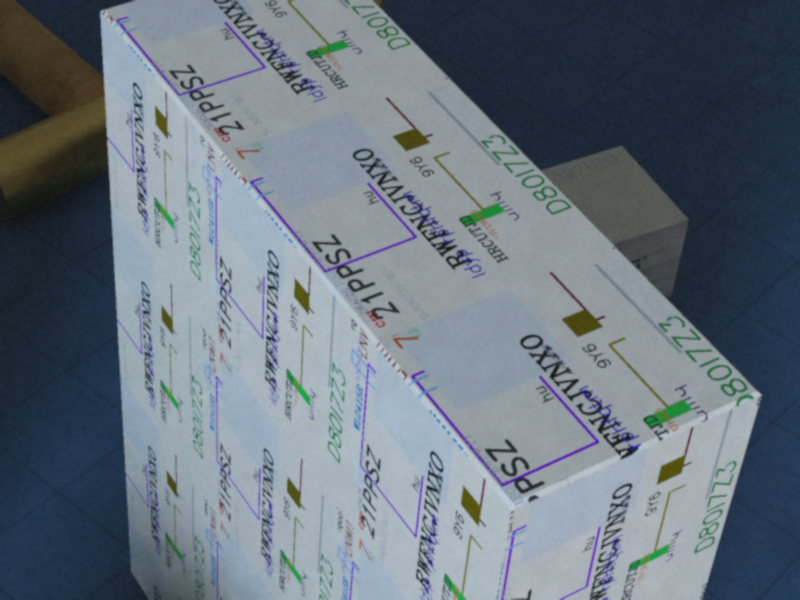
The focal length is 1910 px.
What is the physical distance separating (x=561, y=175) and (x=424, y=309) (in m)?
0.30

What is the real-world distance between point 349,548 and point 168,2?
13.2 cm

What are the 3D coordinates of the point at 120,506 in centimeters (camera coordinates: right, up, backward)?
(-8.8, -6.5, -60.2)

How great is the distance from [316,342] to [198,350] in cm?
7.3

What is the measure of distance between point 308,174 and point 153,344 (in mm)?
105

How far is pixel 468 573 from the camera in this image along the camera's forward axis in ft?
1.20

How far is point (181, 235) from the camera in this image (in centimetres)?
44.1

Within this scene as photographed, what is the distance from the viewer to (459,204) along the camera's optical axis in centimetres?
39.7

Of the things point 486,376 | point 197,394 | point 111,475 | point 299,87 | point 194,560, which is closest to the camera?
point 486,376

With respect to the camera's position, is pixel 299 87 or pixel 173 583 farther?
pixel 173 583

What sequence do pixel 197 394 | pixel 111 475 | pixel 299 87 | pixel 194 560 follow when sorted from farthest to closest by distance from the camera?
pixel 111 475
pixel 194 560
pixel 197 394
pixel 299 87

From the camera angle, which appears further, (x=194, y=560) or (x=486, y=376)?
(x=194, y=560)

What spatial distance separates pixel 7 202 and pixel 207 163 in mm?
283

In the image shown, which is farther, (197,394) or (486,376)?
(197,394)

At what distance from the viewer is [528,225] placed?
1.290 ft

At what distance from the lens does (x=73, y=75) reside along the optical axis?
0.71m

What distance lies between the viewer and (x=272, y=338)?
1.356 ft

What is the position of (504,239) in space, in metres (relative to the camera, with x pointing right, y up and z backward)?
(0.021, 0.012, -0.390)

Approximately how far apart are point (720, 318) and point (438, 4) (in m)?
0.20

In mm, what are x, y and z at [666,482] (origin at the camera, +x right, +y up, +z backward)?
(51, -35, -366)

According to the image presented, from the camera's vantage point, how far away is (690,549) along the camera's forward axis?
0.39m

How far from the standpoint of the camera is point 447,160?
0.41 metres

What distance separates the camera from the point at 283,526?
449mm
